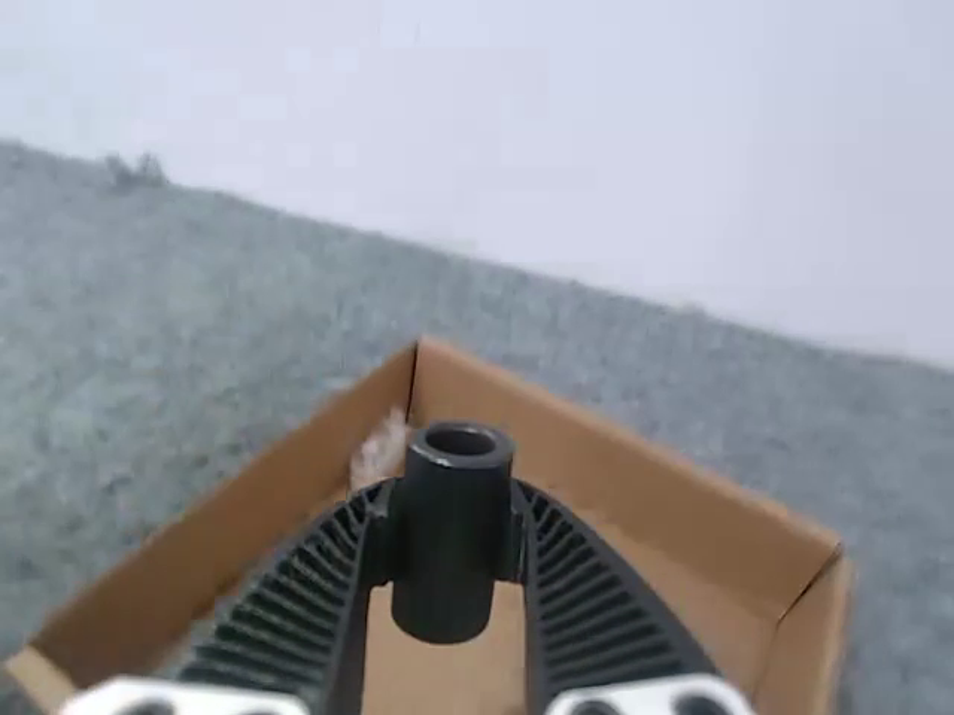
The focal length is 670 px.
Q1. Okay, and how long is the upright black sleeve, in millimeters? No need to be exact. Leave out the unit.
A1. 38

Q2. How distant is the box at pixel x=656, y=507 from the upright black sleeve at pixel x=452, y=522, in millimeters? No need to be exact. Leave out the unit.
A2. 136

Q3. What's the actual width across the upright black sleeve, in millimeters? No need to be exact. Leave out the unit.
A3. 21

